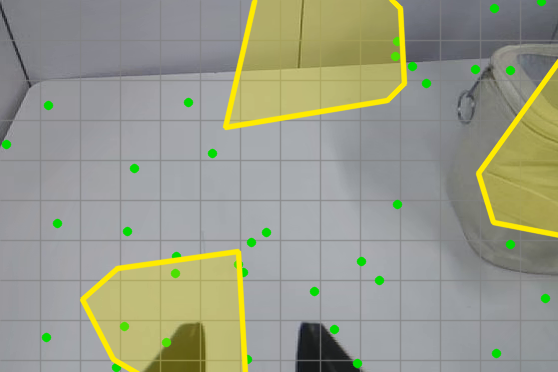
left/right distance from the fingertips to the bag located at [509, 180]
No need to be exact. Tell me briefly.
I'd say 0.22 m to the right.
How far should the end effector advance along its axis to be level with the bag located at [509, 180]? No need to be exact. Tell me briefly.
Still 0.29 m.
